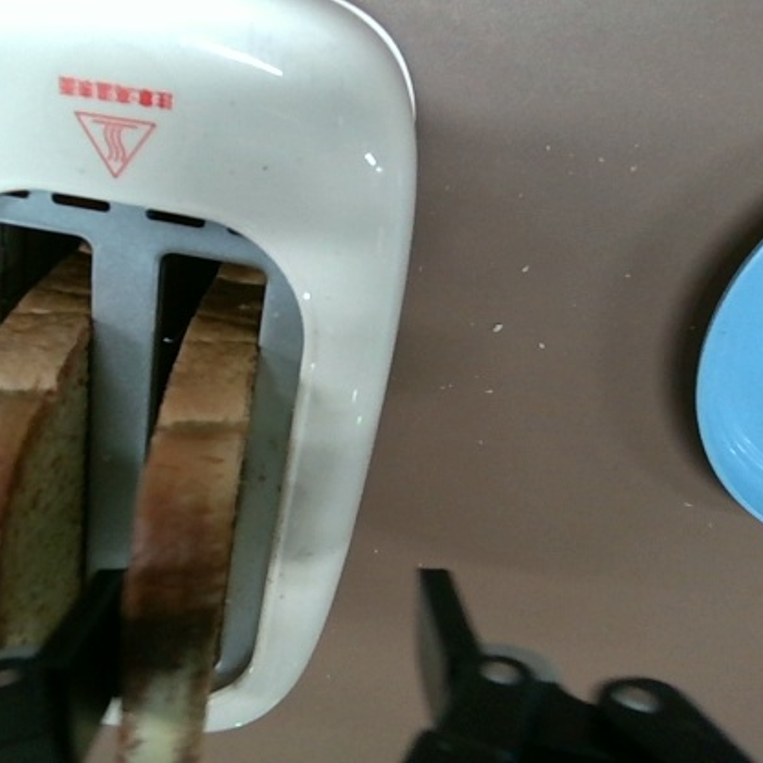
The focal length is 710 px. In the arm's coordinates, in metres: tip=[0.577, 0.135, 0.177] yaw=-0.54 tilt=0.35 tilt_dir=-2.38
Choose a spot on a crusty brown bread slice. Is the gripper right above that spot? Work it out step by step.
Crusty brown bread slice: pixel (200, 488)
Spot straight below the gripper: (287, 528)
Error right in the image ≈ -0.010 m
Error up in the image ≈ 0.040 m
Image right, in the arm's axes = (cos(yaw), sin(yaw)) = (cos(-0.54), sin(-0.54)) = (0.858, -0.514)
Image up, in the arm's axes = (-sin(yaw), cos(yaw)) = (0.514, 0.858)
Move = error right * image right + error up * image up = -0.010 * (0.858, -0.514) + 0.040 * (0.514, 0.858) = (0.012, 0.039) m
Target = tip + move = (0.577, 0.135) + (0.012, 0.039) = (0.589, 0.174) m
Length of the move = sqrt(0.012^2 + 0.039^2) = 0.041 m
Lined up (within 0.02 m)? 0.041 >= 0.02, so no
